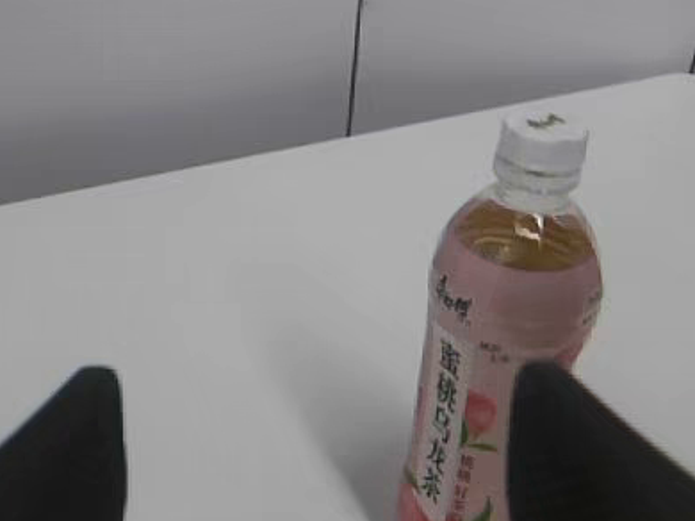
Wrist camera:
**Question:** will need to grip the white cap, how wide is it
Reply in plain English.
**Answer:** The white cap is approximately 3 centimeters in width.

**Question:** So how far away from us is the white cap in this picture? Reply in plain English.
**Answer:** The distance between the camera and the white cap comes out to 31 centimeters.

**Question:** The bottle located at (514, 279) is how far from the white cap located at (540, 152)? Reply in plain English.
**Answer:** Straight-line distance, the white cap located at (540, 152) to the bottle located at (514, 279): 5 centimeters.

